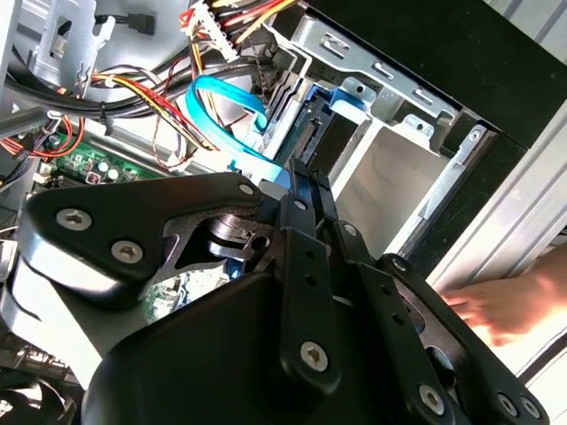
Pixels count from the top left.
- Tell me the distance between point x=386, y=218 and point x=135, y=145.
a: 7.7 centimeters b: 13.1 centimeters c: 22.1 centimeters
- c
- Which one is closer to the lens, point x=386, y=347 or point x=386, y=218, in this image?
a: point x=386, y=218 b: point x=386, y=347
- b
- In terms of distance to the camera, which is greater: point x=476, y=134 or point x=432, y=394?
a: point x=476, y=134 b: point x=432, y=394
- a
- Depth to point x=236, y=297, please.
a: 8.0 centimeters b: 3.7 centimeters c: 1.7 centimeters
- a
